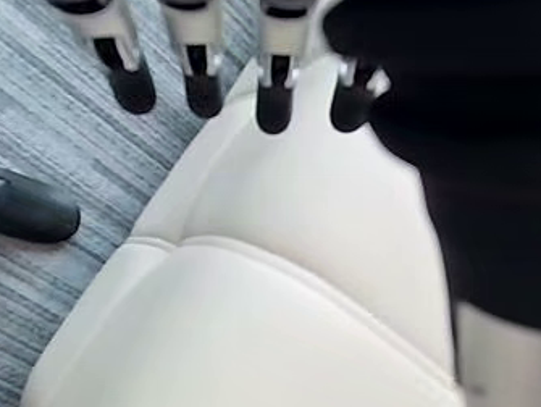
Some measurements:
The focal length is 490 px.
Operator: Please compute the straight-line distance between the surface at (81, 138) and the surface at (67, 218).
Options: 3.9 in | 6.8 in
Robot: 3.9 in
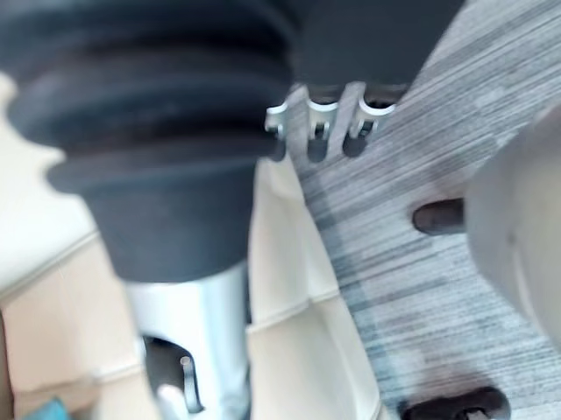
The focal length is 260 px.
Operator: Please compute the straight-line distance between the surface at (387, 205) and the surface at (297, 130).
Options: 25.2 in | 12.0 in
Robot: 12.0 in
